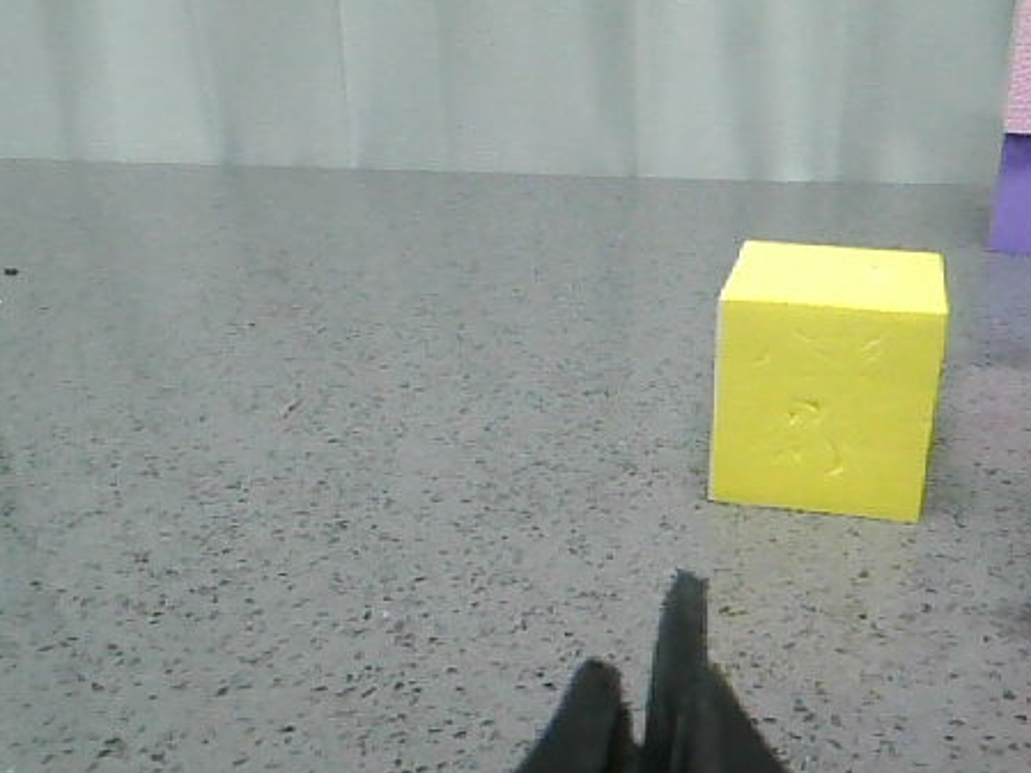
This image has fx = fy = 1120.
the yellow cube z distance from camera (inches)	12
